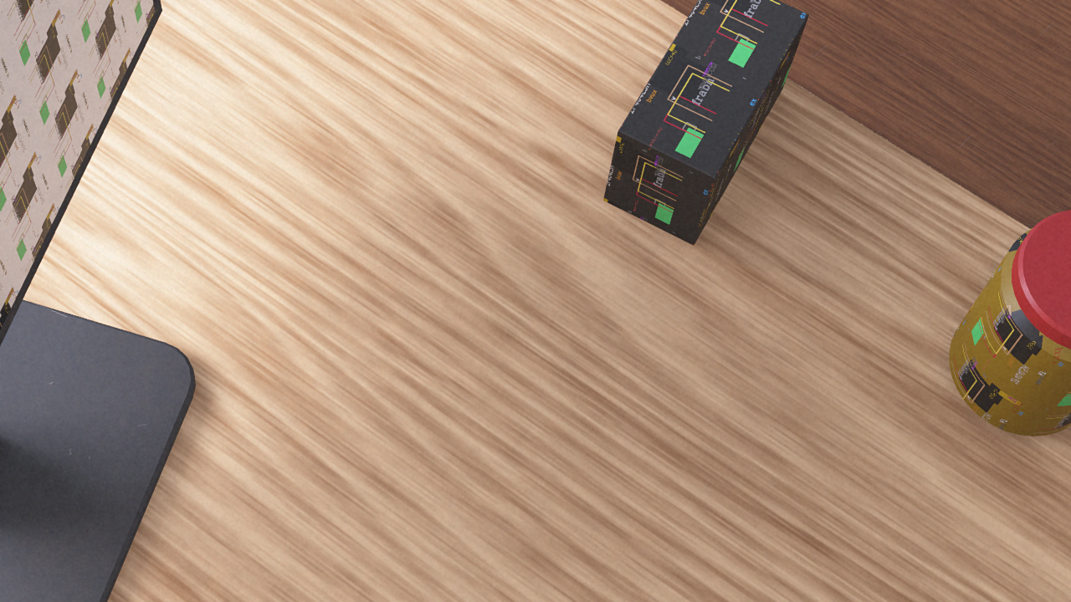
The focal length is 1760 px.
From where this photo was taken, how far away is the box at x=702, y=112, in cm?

101.1 cm

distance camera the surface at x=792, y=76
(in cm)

198.7 cm

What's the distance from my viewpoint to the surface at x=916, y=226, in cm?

108.3 cm

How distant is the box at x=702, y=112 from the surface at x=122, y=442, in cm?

37.7 cm

